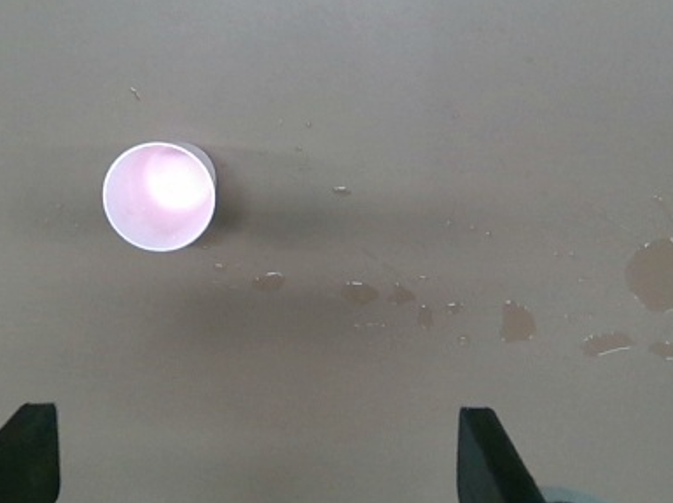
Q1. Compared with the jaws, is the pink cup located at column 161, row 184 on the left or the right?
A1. Left.

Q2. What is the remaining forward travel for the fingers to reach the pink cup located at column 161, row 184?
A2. About 369 mm.

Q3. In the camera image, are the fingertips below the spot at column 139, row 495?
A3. No.

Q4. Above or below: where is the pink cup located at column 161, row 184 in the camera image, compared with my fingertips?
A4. Above.

